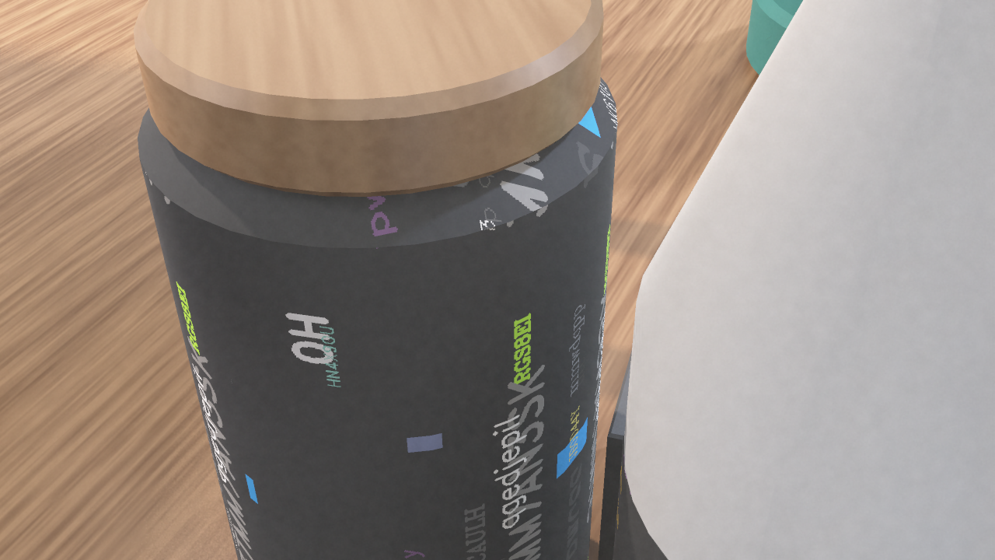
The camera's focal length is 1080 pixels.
| depth at the point at [853, 361] (cm) | 10 |
| viewer distance to the point at [282, 236] (cm) | 15 |
| which nearer the point at [769, 33] vs the point at [789, 156] | point at [789, 156] |
| farther target (the point at [986, 270], the point at [308, 365]) | point at [308, 365] |
| range the point at [282, 236] to the point at [821, 139] (cm) | 8 |
| distance camera to the point at [821, 139] (cm) | 10 |
